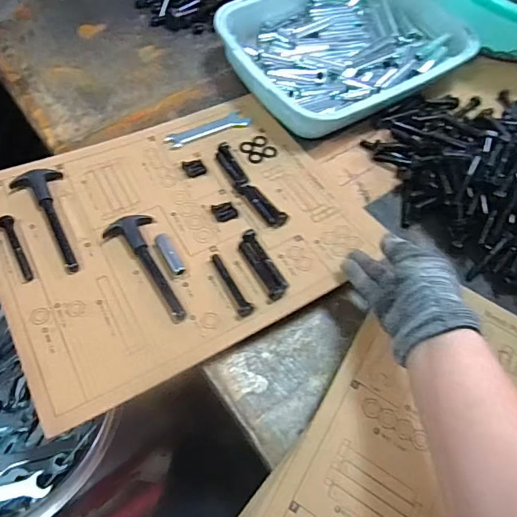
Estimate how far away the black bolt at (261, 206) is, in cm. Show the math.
Edge pixels: (238, 185), (283, 225)
True span parallel to the image plane ~ 6.6 cm
Span in the image = sqrt((283 - 238)**2 + (225 - 185)**2) = 60 px
Focal length ~ 450 px
Depth = focal length * true span / span in the image = 450 * 6.6 / 60 = 49.5 cm
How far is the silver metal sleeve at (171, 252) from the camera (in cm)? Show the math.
Edge pixels: (158, 234), (180, 275)
True span parallel to the image plane ~ 4.8 cm
Span in the image = sqrt((180 - 158)**2 + (275 - 234)**2) = 47 px
Depth = focal length * true span / span in the image = 450 * 4.8 / 47 = 46.0 cm
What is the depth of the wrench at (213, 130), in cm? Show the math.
Edge pixels: (165, 143), (246, 117)
True span parallel to the image plane ~ 10.7 cm
Span in the image = sqrt((246 - 165)**2 + (143 - 117)**2) = 85 px
Depth = focal length * true span / span in the image = 450 * 10.7 / 85 = 56.6 cm
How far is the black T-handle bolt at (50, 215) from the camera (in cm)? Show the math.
Edge pixels: (15, 178), (78, 270)
True span parallel to the image plane ~ 11.9 cm
Span in the image = sqrt((78 - 15)**2 + (270 - 178)**2) = 112 px
Depth = focal length * true span / span in the image = 450 * 11.9 / 112 = 47.8 cm
